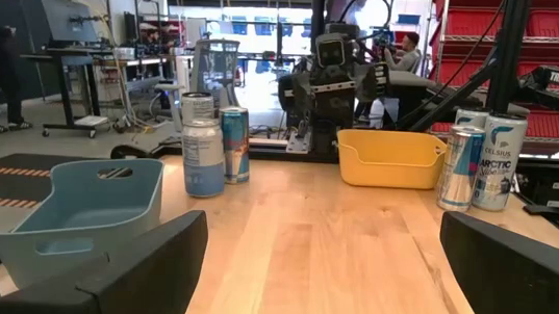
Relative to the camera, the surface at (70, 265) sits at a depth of 13.3 inches.
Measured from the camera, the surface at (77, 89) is 151.2 inches away.
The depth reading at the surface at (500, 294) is 3.2 inches.
